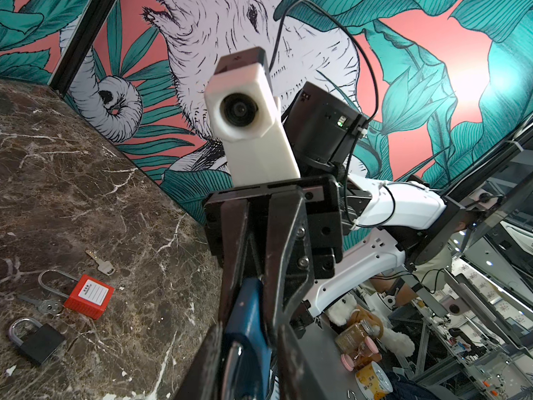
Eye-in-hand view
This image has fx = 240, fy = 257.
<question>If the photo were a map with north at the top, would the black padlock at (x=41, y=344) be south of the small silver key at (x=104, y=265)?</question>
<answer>Yes</answer>
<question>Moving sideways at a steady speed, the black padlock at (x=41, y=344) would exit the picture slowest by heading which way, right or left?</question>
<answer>Right</answer>
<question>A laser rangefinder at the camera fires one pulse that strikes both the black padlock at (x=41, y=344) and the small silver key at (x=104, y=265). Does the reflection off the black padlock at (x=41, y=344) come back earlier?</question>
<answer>Yes</answer>
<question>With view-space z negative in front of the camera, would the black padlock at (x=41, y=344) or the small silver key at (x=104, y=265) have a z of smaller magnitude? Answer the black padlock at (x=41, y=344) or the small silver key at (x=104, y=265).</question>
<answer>The black padlock</answer>
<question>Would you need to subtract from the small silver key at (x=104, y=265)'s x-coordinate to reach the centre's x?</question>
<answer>No</answer>
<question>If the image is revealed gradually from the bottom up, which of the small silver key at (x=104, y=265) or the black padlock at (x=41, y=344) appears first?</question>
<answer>The black padlock</answer>
